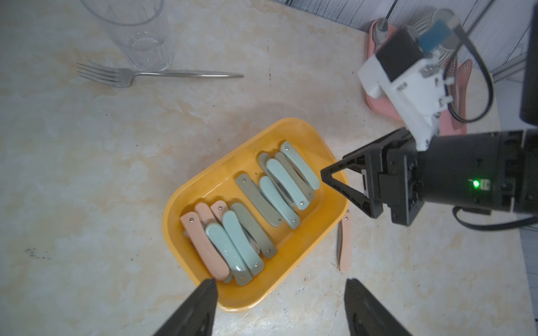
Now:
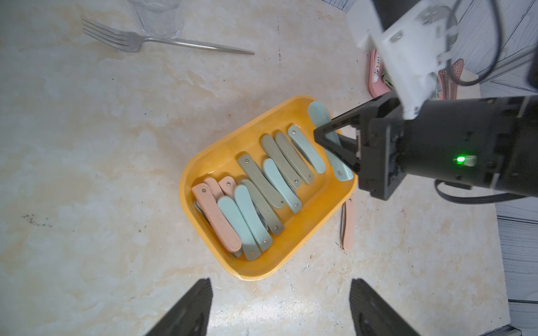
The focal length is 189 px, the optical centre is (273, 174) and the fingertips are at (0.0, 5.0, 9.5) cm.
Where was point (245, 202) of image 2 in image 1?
[233, 228]
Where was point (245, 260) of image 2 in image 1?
[235, 286]
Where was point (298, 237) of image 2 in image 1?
[290, 260]
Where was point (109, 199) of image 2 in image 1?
[103, 230]
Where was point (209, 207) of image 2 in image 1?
[195, 236]
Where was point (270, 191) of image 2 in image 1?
[267, 210]
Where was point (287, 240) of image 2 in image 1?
[279, 263]
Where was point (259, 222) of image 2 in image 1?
[249, 246]
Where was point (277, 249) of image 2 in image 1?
[270, 273]
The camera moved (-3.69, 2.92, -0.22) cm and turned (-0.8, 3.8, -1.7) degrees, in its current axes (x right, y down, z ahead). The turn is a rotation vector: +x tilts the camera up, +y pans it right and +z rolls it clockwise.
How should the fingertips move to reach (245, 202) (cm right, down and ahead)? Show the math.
Same point in image 1: (233, 228)
Lens distortion: small
Corrected for the turn = (233, 228) rotated by (0.8, -3.8, 1.7) degrees = (218, 225)
Parallax in x = 218 − 245 = -27 px
Pixels from centre = 218 − 273 = -55 px
Depth = (focal length × move right − pixels from centre × move ahead) ÷ parallax = (189 × (-3.69) − (-55) × (-0.22)) ÷ (-27) = (-697.41 − 12.1) ÷ (-27) = -709.51 ÷ (-27) = 26.3 cm
Right of the camera ≈ -3.9 cm
Down from the camera ≈ 3.6 cm
From the fingertips = (right, down, depth) − fingertips = (-3.9, 3.6, 26.3) − (0.0, 5.0, 9.5) = (-3.9, -1.4, 16.8) cm
Between the fingers? no
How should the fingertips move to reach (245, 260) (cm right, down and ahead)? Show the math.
Same point in image 1: (235, 286)
Lens distortion: small
Corrected for the turn = (235, 286) rotated by (0.8, -3.8, 1.7) degrees = (219, 283)
Parallax in x = 219 − 245 = -26 px
Pixels from centre = 219 − 273 = -54 px
Depth = (focal length × move right − pixels from centre × move ahead) ÷ parallax = (189 × (-3.69) − (-54) × (-0.22)) ÷ (-26) = (-697.41 − 11.88) ÷ (-26) = -709.29 ÷ (-26) = 27.3 cm
Right of the camera ≈ -4.1 cm
Down from the camera ≈ 11.7 cm
From the fingertips = (right, down, depth) − fingertips = (-4.1, 11.7, 27.3) − (0.0, 5.0, 9.5) = (-4.1, 6.7, 17.8) cm
Between the fingers? no
